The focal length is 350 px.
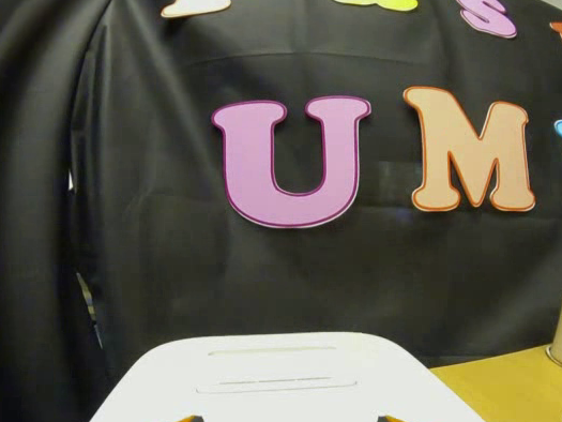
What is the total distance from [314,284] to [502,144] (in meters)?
0.523

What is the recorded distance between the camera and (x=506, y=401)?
1.177 ft

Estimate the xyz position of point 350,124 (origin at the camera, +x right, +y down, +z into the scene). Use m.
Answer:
(0.124, -0.184, 0.606)

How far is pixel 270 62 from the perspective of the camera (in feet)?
2.050

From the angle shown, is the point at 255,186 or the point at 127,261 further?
the point at 255,186

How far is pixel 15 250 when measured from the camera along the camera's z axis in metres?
0.404

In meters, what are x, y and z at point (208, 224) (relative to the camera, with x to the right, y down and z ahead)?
(-0.129, 0.024, 0.600)

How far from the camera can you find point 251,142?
24.73 inches

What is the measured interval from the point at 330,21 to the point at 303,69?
0.156m

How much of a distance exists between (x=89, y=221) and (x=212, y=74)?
39.2 cm

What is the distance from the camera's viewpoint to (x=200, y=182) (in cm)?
61.2

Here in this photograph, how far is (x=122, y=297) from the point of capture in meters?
0.534

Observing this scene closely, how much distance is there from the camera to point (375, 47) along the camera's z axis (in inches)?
24.31

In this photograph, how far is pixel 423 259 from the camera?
60.2cm

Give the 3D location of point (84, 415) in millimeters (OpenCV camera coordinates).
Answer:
(-359, 379, 425)

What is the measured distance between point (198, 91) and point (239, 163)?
195 millimetres

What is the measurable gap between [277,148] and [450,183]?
332 mm

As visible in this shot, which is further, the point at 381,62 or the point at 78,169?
the point at 381,62

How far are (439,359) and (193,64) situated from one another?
33.85 inches

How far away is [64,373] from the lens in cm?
42.1

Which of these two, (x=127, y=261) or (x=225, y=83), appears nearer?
(x=127, y=261)
